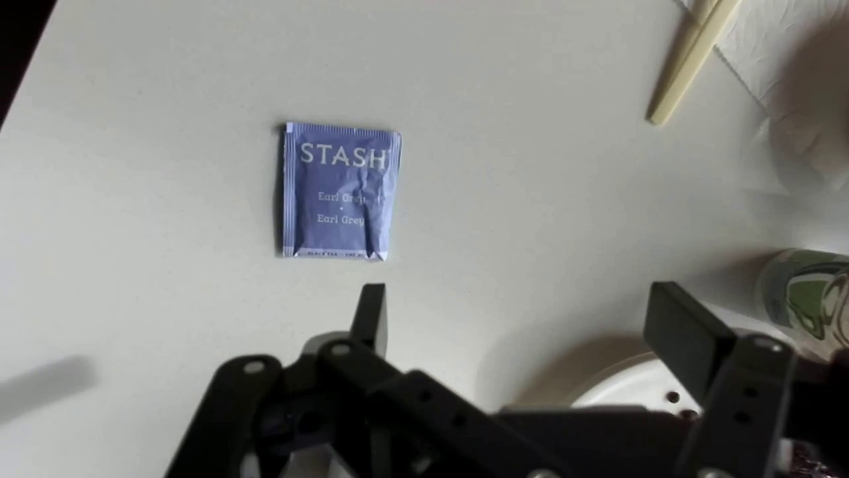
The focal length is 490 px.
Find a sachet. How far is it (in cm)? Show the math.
Position in the image: (339, 193)
Edges: (334, 257), (342, 126)
Apparent span = sqrt((342 - 334)**2 + (257 - 126)**2) = 131 px
Real span ~ 7.6 cm
Distance = focal length * real span / apparent span = 490 * 7.6 / 131 = 28.4 cm
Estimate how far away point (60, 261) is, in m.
0.270
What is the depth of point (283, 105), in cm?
26.9
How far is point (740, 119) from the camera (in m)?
0.316
